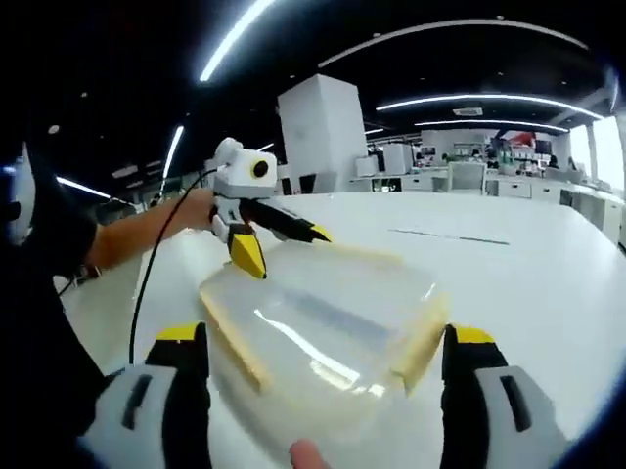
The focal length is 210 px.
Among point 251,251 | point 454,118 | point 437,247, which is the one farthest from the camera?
point 454,118

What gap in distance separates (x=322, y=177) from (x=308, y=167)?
1.412 metres

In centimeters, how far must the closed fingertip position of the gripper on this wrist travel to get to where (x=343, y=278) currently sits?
4.2

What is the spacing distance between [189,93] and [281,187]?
8.886ft

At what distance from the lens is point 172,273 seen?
0.420m

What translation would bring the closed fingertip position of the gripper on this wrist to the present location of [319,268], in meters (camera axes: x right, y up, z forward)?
(-0.016, 0.028, 0.058)

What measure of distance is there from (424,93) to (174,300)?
5157mm

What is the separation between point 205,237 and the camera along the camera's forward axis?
0.739 m

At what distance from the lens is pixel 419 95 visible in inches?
135.20

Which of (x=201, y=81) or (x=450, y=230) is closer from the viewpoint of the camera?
(x=450, y=230)

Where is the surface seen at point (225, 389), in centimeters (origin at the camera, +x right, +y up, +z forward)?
(-9.1, -13.9, 13.4)

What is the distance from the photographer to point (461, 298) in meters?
0.208

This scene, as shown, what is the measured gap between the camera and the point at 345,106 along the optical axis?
3032mm

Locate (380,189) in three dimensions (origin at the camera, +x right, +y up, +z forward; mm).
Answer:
(816, 715, 2868)

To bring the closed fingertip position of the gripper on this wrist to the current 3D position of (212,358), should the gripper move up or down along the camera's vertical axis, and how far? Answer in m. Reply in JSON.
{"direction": "down", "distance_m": 0.074}

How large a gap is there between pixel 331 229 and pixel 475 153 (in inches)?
248.00

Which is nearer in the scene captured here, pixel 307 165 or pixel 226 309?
pixel 226 309

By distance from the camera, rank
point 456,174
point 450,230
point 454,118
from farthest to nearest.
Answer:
1. point 454,118
2. point 456,174
3. point 450,230

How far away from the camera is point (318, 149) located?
304.3 cm

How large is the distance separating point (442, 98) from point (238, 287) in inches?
198.65

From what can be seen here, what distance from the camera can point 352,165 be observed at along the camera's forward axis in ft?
10.616

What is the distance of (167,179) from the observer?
14.549 ft

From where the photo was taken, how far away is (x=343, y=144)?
3.063 meters

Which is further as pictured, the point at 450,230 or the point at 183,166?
the point at 183,166

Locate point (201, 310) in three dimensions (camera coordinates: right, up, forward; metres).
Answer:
(-0.191, -0.112, 0.264)

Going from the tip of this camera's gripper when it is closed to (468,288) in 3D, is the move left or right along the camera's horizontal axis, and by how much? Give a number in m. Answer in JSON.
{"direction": "right", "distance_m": 0.179}

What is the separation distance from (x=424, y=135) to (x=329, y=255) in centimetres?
674.3
